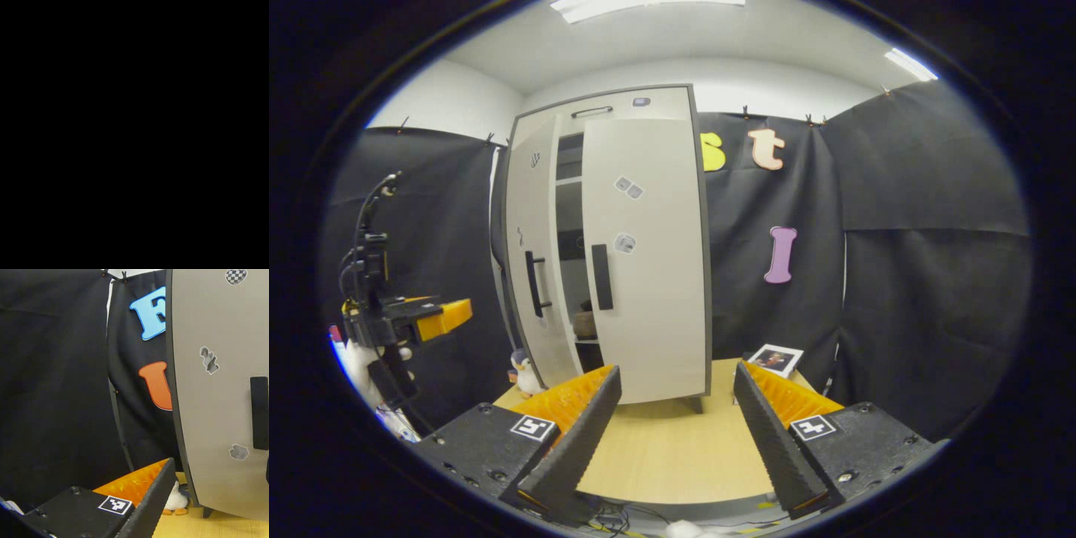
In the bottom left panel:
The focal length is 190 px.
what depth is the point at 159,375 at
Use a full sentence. The point at 159,375 is at a depth of 104.5 centimetres.
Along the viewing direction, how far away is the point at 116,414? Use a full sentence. In camera coordinates, the point at 116,414 has a depth of 123.5 centimetres.
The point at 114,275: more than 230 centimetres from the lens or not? No
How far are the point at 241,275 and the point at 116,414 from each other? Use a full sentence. The point at 241,275 and the point at 116,414 sit about 110.8 centimetres from each other.
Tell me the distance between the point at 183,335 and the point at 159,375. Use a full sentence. The segment joining the point at 183,335 and the point at 159,375 has a length of 66.4 centimetres.
